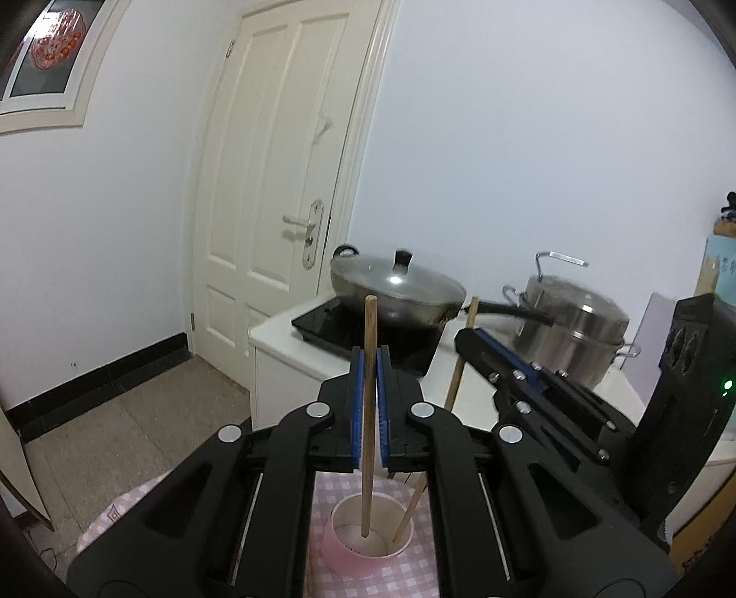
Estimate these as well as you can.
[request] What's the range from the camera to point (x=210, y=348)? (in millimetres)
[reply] 1411 millimetres
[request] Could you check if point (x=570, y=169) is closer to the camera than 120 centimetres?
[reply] Yes
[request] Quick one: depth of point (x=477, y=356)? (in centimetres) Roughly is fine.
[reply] 15 centimetres
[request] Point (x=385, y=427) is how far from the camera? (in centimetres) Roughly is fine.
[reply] 7 centimetres
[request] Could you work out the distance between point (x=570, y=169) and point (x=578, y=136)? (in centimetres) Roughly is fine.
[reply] 12 centimetres
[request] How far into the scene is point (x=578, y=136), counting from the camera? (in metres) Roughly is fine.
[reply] 0.60 metres
